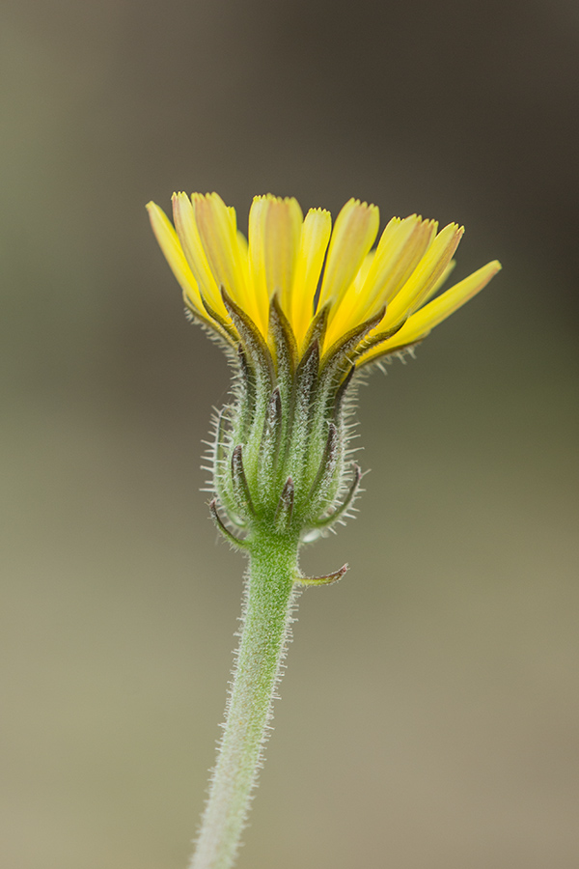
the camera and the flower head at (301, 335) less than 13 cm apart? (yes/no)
yes
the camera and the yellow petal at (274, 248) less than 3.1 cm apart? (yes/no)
no
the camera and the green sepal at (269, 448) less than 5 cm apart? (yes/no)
no
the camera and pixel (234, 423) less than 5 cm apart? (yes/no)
no
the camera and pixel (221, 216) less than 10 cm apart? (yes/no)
yes
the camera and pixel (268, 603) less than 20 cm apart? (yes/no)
yes
